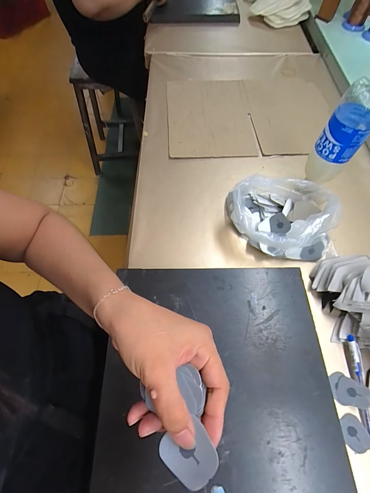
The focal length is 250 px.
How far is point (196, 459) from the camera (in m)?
0.171
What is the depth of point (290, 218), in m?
0.395
